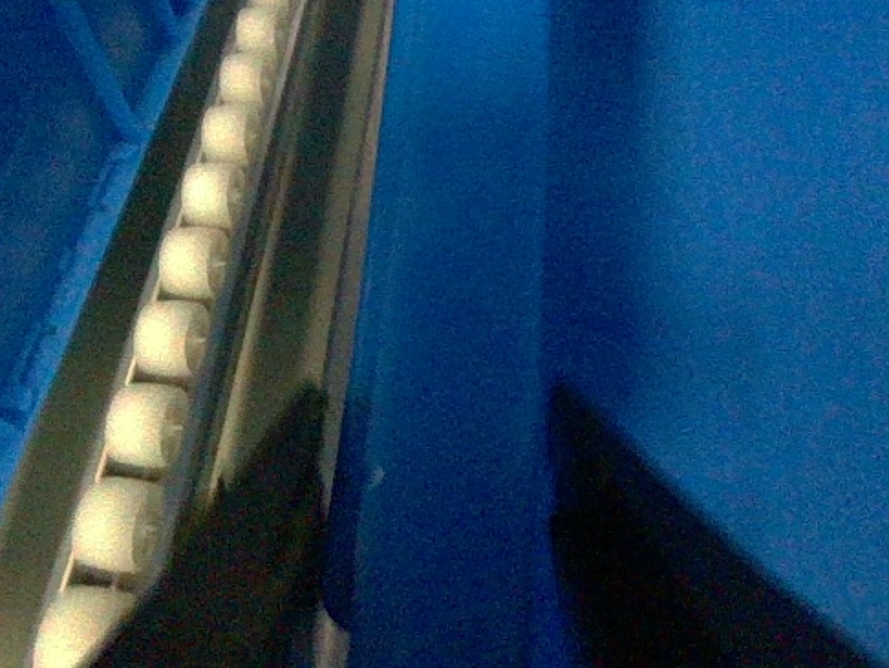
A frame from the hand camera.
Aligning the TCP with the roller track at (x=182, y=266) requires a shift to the left.
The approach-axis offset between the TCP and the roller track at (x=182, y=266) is 8 inches.
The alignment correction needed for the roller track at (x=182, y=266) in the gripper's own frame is 3 inches to the left and 4 inches down.
